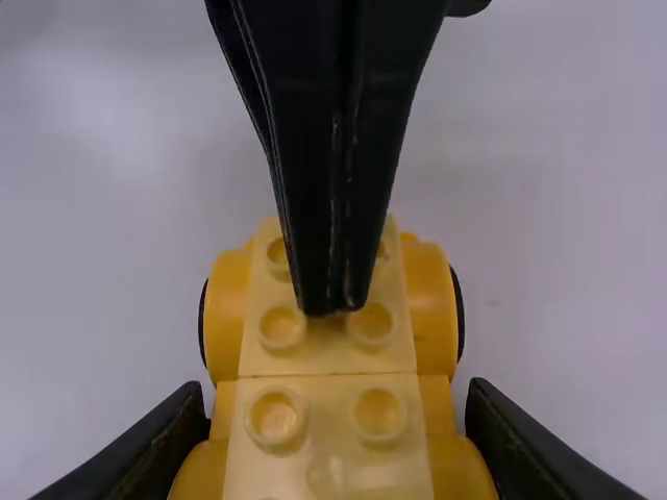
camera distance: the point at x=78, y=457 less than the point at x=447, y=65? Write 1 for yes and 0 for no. 1
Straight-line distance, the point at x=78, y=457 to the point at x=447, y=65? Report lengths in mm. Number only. 213
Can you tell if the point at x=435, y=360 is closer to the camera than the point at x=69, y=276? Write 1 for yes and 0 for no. 1
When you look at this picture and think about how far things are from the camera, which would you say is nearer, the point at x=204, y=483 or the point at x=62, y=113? point at x=204, y=483
